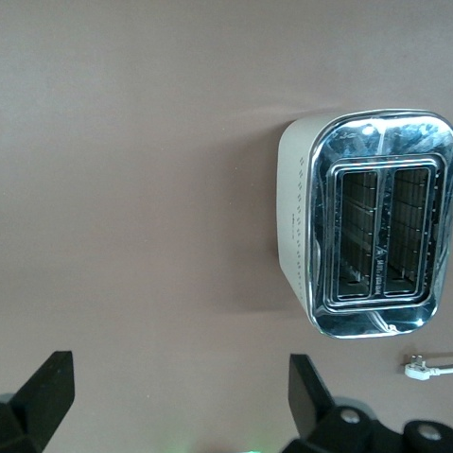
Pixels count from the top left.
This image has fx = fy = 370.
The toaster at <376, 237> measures 201 mm across.
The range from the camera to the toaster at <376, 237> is 381 mm.
